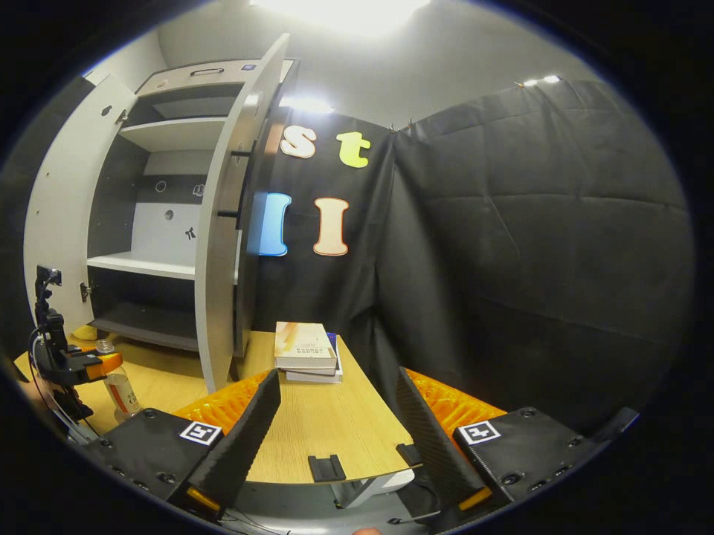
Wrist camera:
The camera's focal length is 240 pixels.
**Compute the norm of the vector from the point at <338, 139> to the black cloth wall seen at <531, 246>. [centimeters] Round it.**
It's about 108 centimeters.

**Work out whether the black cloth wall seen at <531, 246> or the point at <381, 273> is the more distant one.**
That's the point at <381, 273>.

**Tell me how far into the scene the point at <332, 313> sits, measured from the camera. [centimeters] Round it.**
Looks like 113 centimeters.

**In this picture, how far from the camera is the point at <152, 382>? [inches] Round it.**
Its depth is about 16 inches.

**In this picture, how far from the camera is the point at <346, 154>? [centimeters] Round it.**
Depth: 113 centimeters.

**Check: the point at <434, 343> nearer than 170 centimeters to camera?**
yep

